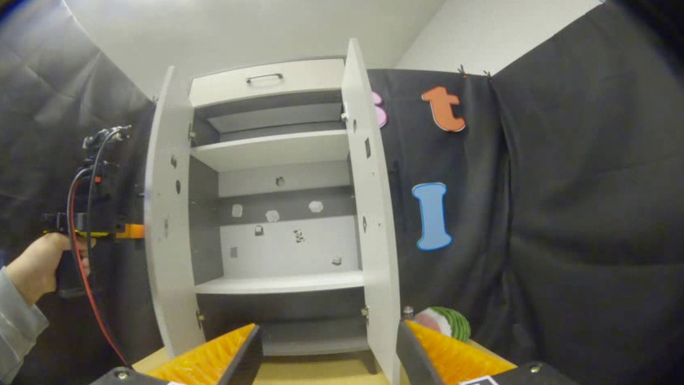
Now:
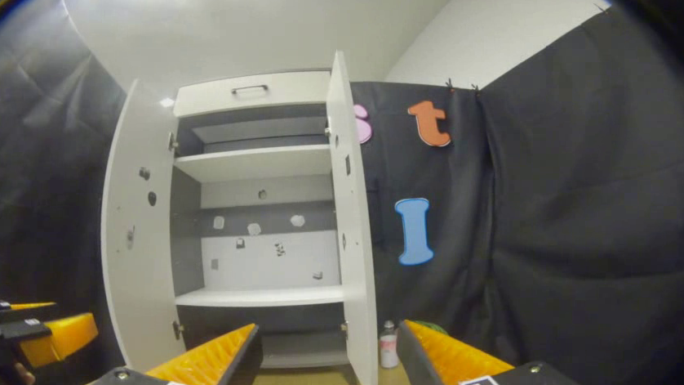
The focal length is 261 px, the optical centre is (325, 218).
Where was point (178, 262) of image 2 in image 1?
[197, 251]
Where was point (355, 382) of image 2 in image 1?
[375, 369]
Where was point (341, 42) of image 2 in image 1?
[350, 32]
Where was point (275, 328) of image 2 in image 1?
[295, 315]
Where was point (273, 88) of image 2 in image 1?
[287, 76]
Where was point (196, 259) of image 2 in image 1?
[215, 248]
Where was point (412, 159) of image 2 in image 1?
[428, 145]
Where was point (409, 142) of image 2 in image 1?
[424, 128]
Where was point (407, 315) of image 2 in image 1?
[426, 301]
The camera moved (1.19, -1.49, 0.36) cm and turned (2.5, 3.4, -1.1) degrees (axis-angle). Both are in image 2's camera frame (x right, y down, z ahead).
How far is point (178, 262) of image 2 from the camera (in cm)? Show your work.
Same point in image 1: (197, 251)
Lens distortion: too large to triangulate
Depth by eye ≈ 67.3 cm
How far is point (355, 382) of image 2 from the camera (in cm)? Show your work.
Same point in image 1: (375, 369)
Lens distortion: too large to triangulate
Depth by eye ≈ 64.6 cm
